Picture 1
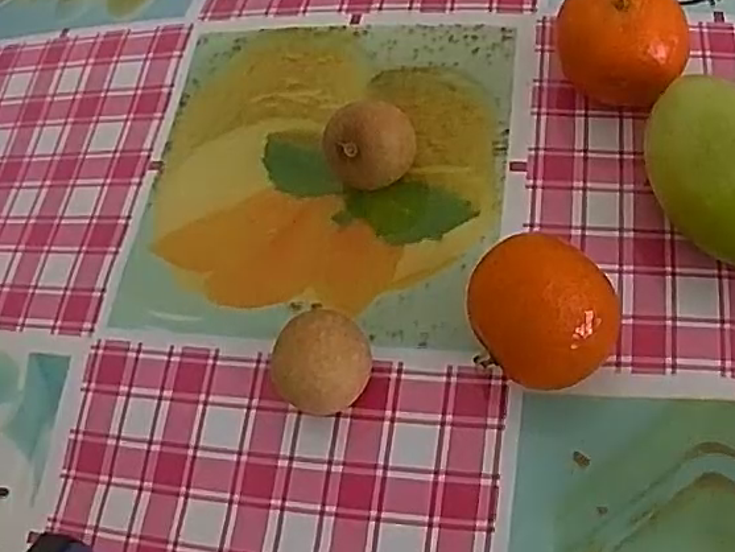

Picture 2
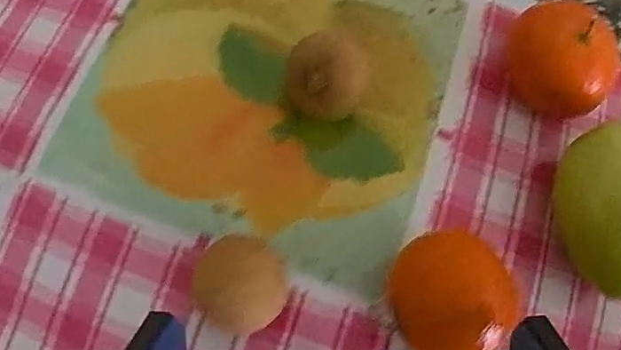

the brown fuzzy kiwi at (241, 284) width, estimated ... 1.0 inches
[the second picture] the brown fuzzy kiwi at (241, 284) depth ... 5.1 inches
